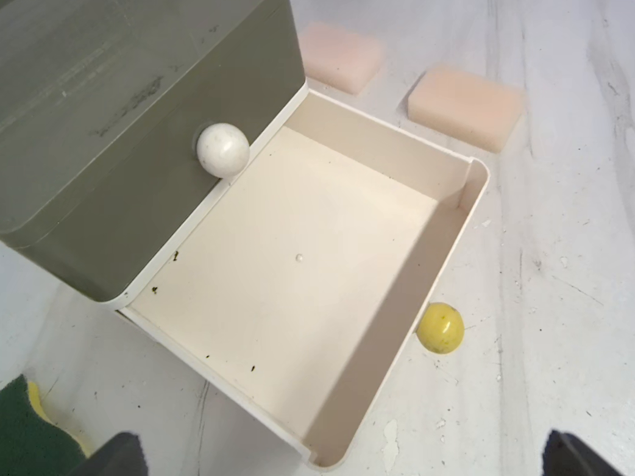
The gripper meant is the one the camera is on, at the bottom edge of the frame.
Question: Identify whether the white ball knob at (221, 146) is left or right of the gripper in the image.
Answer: Left.

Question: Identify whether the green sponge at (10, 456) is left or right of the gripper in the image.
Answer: Left.

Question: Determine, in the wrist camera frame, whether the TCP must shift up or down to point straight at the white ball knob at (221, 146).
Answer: Up.

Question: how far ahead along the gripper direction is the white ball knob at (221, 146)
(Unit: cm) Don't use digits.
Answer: Sixteen centimetres.

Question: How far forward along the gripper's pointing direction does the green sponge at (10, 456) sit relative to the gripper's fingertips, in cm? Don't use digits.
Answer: Fourteen centimetres.

